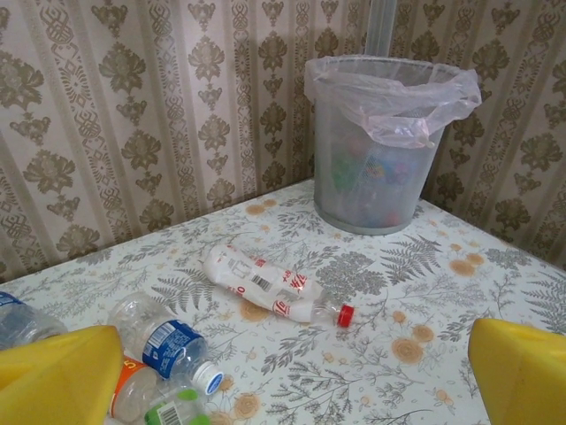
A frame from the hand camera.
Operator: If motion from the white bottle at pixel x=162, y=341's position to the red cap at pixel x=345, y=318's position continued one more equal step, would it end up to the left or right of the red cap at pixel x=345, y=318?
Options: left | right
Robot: right
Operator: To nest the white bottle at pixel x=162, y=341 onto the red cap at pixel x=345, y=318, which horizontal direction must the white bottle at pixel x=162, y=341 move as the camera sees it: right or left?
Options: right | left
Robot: right
